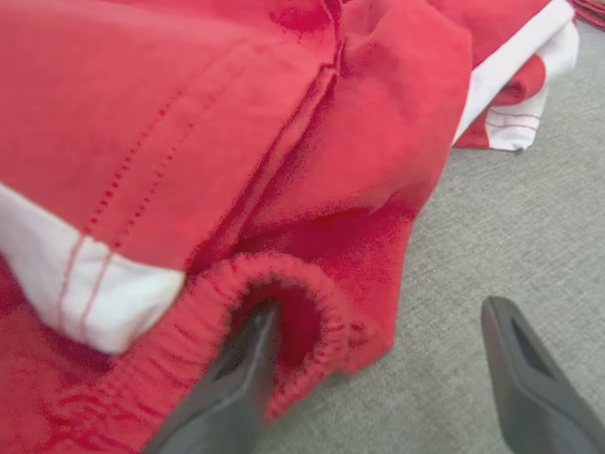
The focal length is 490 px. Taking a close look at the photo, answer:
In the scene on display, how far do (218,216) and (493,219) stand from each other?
0.312ft

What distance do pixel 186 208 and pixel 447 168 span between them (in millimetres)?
103

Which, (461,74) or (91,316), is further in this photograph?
(461,74)

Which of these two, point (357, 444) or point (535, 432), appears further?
point (357, 444)

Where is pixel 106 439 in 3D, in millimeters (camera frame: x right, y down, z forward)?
(-37, 41, 93)

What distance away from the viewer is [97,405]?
98 mm

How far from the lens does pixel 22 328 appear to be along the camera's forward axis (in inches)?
4.41

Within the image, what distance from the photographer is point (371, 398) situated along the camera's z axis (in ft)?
0.35

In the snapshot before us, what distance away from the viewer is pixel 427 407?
105 mm

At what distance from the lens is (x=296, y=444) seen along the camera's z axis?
0.10 meters

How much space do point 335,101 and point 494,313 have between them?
69 mm

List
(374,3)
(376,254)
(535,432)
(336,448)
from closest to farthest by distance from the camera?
1. (535,432)
2. (336,448)
3. (376,254)
4. (374,3)

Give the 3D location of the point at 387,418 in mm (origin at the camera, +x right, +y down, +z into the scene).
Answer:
(19, 42, 102)

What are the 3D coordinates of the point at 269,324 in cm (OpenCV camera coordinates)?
(-0.6, 1.9, 9.7)

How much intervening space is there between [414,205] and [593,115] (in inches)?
5.79

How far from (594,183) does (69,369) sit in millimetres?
187

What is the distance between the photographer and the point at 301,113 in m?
0.12

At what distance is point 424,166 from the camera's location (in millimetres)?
130

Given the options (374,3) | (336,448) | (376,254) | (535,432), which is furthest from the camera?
(374,3)

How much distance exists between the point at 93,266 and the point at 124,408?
0.093ft

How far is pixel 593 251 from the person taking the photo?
0.15 metres

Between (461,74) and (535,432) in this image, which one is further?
(461,74)

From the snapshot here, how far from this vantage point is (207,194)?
0.344 ft
